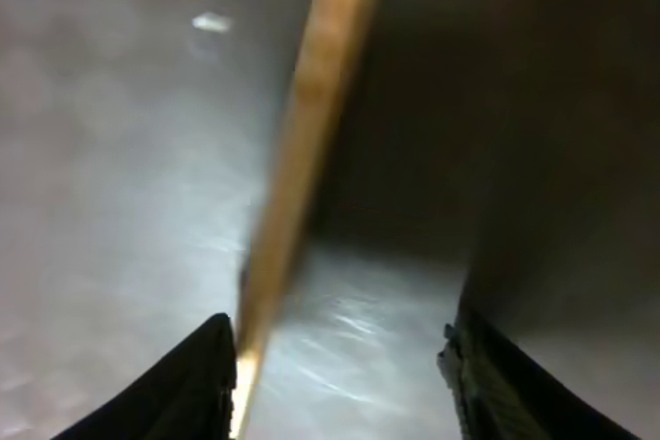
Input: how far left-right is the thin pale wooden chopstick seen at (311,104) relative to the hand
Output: Left 0.005 m
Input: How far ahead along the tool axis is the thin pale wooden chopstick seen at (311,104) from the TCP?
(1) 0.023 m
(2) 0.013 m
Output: 2
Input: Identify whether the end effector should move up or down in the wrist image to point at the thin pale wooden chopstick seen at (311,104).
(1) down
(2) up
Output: 2
